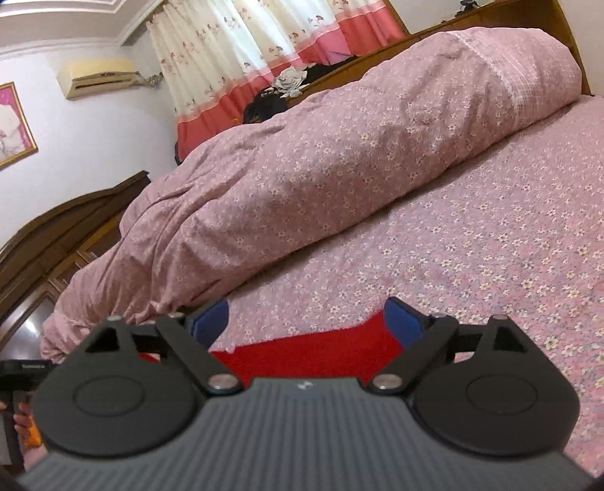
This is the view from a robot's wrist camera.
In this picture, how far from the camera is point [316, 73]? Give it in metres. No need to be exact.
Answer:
about 2.06m
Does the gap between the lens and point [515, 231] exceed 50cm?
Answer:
no
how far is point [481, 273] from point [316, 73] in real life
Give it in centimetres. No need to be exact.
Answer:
about 227cm
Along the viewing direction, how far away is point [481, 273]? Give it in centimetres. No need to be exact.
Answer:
about 23cm
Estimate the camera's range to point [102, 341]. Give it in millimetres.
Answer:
about 67mm
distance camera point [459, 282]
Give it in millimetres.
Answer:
about 247mm
